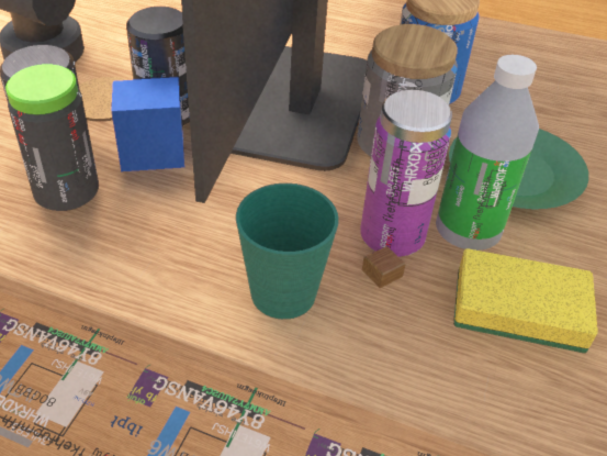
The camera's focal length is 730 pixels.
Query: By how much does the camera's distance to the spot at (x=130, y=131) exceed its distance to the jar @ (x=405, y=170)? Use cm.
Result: About 11.2 cm
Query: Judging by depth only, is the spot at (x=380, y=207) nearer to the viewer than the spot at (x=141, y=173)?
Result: Yes
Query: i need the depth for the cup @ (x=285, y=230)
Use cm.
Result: About 64.4 cm
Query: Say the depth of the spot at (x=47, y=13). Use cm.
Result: About 83.8 cm
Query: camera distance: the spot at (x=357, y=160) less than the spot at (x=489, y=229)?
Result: No
